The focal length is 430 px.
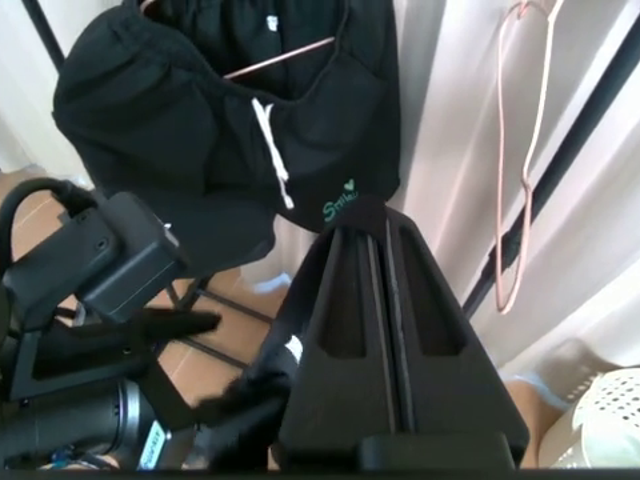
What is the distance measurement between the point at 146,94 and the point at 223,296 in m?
1.03

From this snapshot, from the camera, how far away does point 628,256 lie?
71.3 cm

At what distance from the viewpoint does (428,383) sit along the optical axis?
7.7 centimetres

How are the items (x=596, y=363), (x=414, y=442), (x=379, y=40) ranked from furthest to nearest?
(x=596, y=363), (x=379, y=40), (x=414, y=442)

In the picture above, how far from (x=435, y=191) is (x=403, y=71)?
0.851 feet

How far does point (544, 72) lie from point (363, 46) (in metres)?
0.26

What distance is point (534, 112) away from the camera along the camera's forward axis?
621 mm

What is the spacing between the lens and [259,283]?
1429mm

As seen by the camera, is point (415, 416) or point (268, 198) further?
point (268, 198)

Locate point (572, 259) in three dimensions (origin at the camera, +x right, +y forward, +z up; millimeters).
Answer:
(502, 830, -39)

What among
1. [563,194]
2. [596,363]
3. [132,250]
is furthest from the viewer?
[596,363]

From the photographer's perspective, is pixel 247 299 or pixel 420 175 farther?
pixel 247 299

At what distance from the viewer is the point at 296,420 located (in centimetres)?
7.5

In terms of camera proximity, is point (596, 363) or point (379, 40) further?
point (596, 363)

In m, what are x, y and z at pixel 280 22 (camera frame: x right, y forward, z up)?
(-0.048, 0.534, 0.269)

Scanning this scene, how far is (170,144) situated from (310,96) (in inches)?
6.91

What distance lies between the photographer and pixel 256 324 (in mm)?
1366

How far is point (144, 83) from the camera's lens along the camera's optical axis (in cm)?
44.1

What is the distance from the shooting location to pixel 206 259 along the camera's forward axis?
0.71 m

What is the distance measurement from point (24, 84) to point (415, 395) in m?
1.50

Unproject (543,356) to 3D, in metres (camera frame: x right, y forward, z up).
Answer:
(0.599, 1.124, -0.313)

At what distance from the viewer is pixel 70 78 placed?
0.41 metres

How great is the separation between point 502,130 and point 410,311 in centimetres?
68.3
